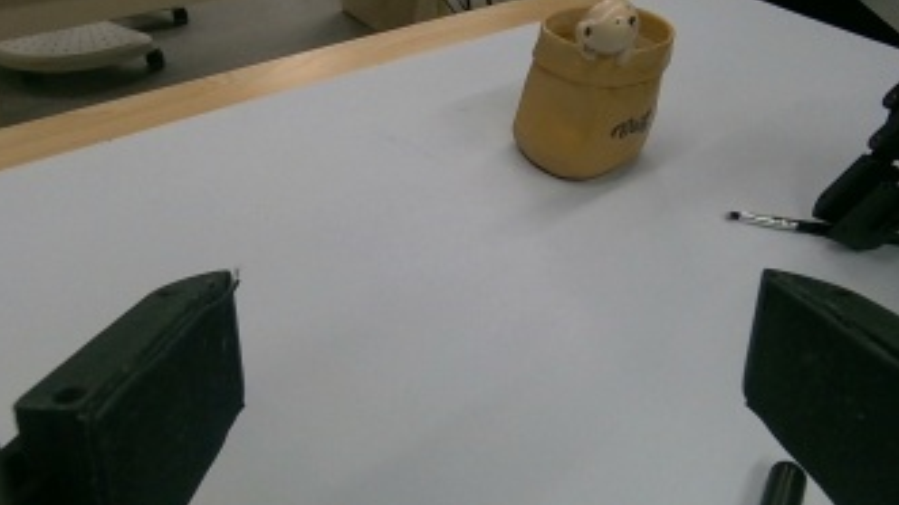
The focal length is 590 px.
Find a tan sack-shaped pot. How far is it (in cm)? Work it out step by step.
Position in the image: (585, 115)
Opposite edges: (530, 73), (656, 108)
Size in the image = sqrt((656 - 530)^2 + (108 - 73)^2) = 131 px
Physical size: about 7.4 cm
Distance = focal length * physical size / size in the image = 590 * 7.4 / 131 = 33.3 cm
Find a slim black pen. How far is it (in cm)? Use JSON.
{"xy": [818, 229], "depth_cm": 31.9}
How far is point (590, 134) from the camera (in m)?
0.327
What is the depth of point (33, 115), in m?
1.560
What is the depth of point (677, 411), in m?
0.236
